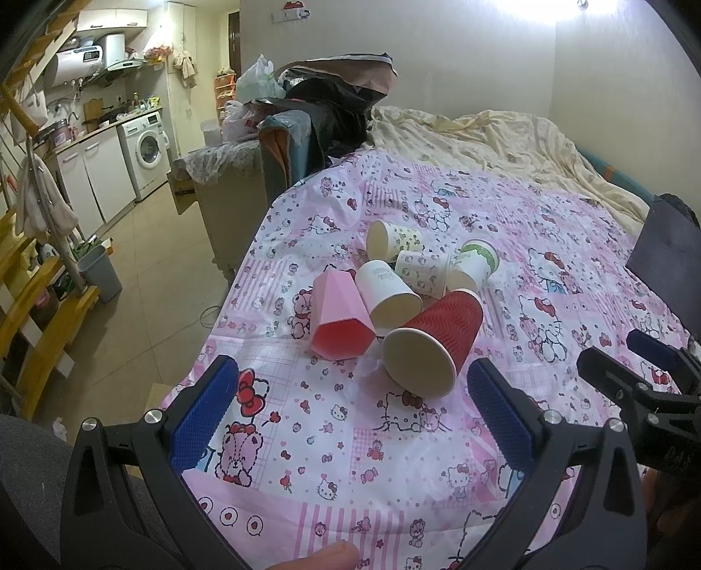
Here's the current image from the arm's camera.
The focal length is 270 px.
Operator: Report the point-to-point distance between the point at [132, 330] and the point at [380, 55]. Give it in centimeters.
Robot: Best guess: 163.7 centimetres.
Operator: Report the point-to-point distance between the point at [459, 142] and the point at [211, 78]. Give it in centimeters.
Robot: Best guess: 323.8 centimetres.
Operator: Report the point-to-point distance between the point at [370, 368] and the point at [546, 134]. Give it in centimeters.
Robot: Best guess: 168.4 centimetres.
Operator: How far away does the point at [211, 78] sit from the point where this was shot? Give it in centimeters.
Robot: Close to 237.4 centimetres.
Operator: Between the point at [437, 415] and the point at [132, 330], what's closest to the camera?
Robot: That would be the point at [437, 415].
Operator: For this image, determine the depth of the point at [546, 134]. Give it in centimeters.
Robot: Roughly 110.3 centimetres.
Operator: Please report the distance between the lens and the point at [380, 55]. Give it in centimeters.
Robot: About 88.3 centimetres.
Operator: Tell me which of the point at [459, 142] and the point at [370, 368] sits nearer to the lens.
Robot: The point at [370, 368] is closer.
